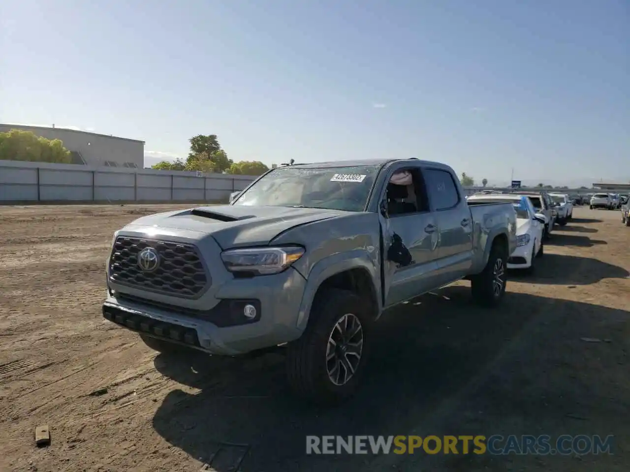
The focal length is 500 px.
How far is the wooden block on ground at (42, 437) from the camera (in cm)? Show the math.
Edge pixels: (42, 425), (42, 447)
True span ≈ 15.0 cm
Span in the image = 447 − 425 = 22 px
Distance from the camera = focal length × true span / span in the image = 500 × 15.0 / 22 = 340.9 cm
